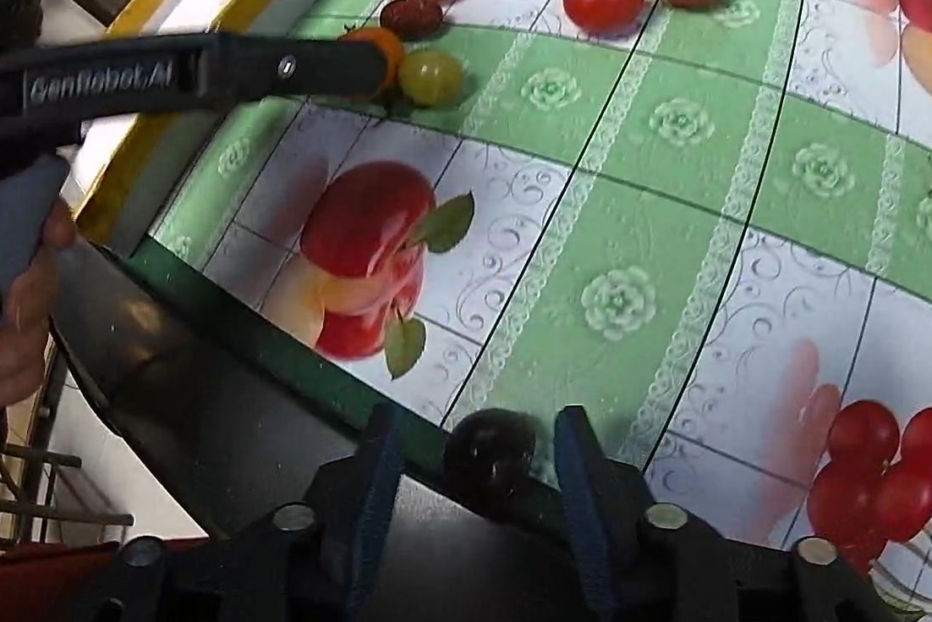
Q1. Assuming the dark round fruit near (487, 452) and the small dark fruit near (412, 17) were identical in real size, which would cover fewer pixels, the dark round fruit near (487, 452) or the small dark fruit near (412, 17)?
A1. the small dark fruit

Q2. With two side-by-side cameras at this spot, which would have the smaller pixel offset between views: the dark round fruit near (487, 452) or the small dark fruit near (412, 17)?
A2. the small dark fruit

